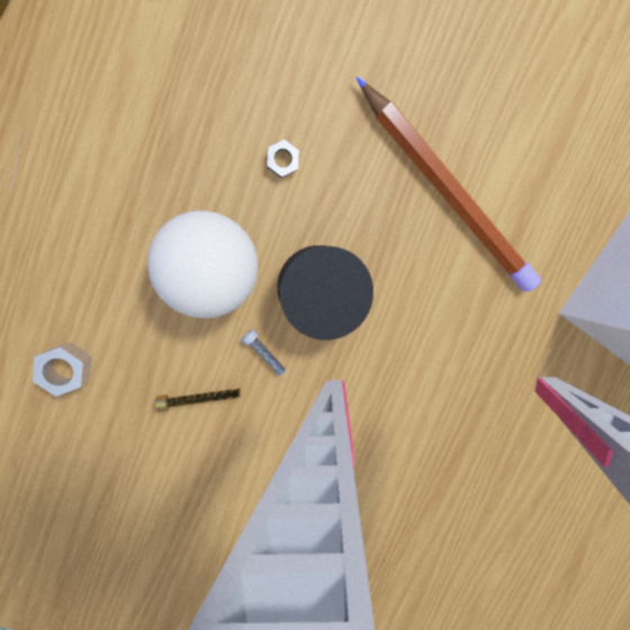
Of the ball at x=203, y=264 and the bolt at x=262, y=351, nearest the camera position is the ball.
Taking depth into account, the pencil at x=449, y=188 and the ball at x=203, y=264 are 116 mm apart.
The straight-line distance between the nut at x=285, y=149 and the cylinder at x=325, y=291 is 65 mm.
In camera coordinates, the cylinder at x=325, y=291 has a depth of 169 mm.
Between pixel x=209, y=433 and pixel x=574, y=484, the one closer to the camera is pixel x=209, y=433.
